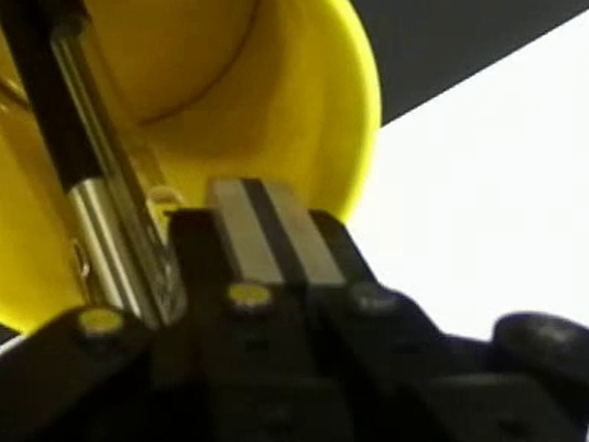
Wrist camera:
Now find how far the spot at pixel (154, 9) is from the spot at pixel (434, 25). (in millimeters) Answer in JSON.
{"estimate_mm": 72}
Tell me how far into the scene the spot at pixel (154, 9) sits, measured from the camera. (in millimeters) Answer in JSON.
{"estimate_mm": 263}
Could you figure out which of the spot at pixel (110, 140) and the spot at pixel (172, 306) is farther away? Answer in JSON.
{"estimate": "spot at pixel (110, 140)"}
